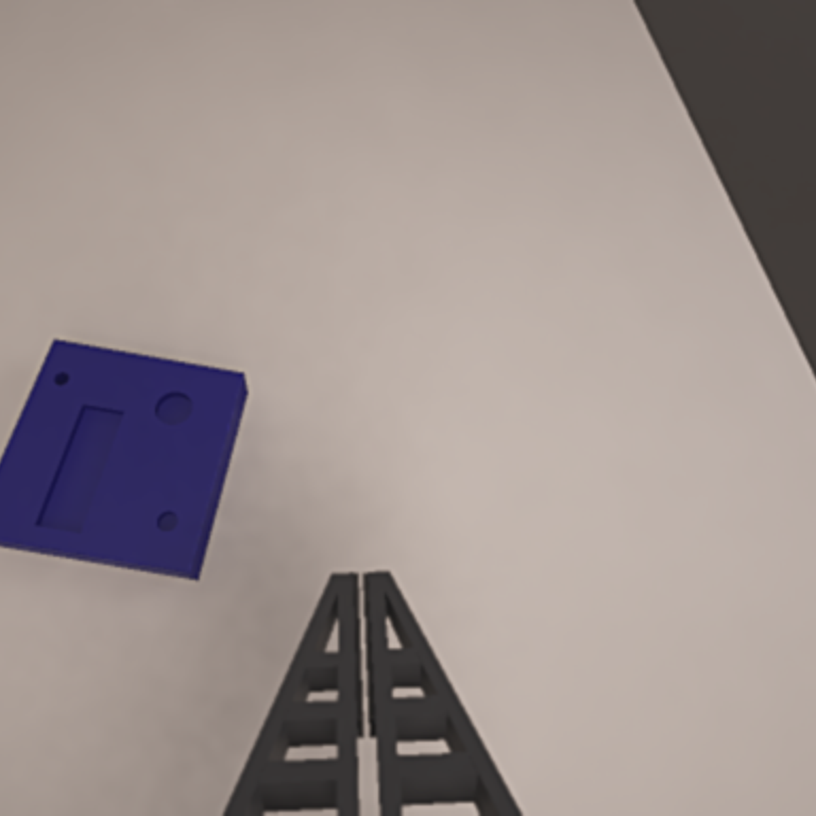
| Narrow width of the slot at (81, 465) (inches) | 0.7 in |
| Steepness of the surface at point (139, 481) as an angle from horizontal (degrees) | 0° |
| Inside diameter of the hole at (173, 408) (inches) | 0.6 in |
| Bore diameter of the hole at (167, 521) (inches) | 0.3 in |
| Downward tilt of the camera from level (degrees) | 64° |
